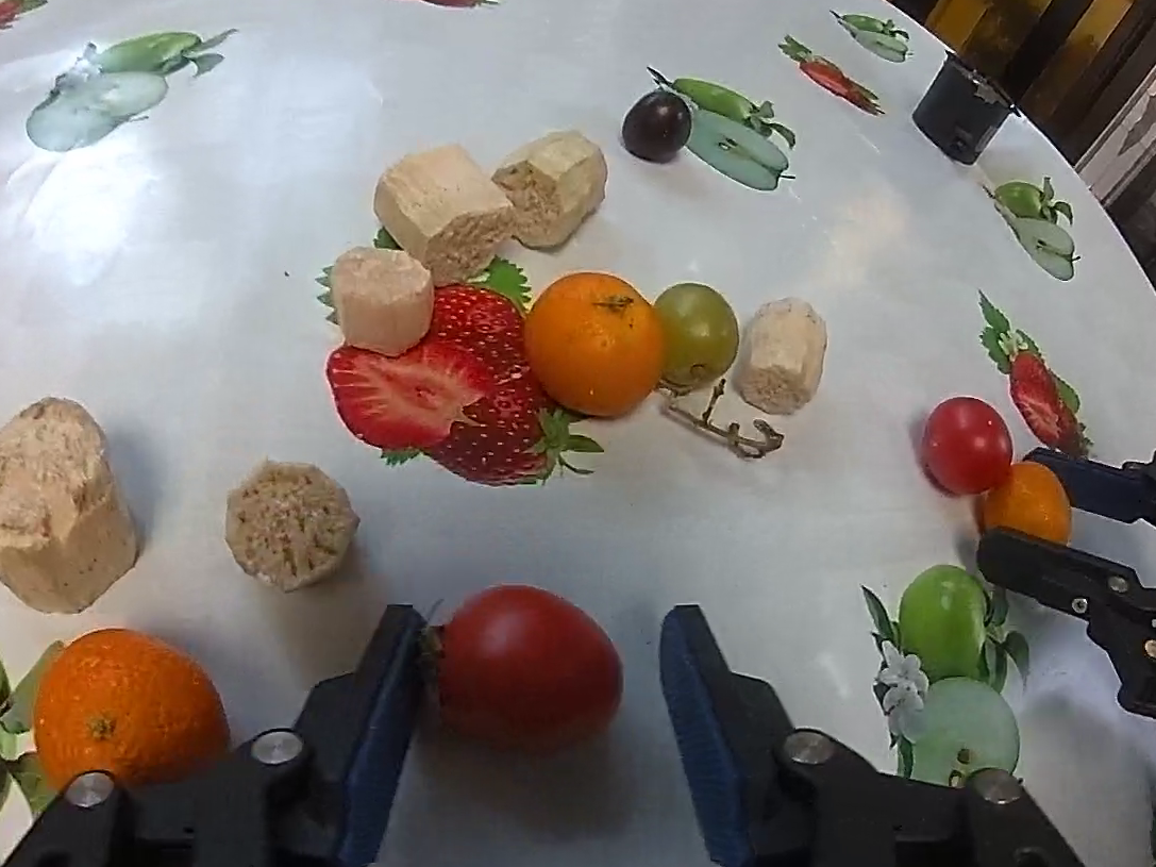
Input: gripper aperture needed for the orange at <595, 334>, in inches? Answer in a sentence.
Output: In reality, the orange at <595, 334> is 1.3 inches wide.
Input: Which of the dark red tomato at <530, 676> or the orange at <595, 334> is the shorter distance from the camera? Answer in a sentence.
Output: In the comparison between the dark red tomato at <530, 676> and the orange at <595, 334>, the closer to the camera is the dark red tomato.
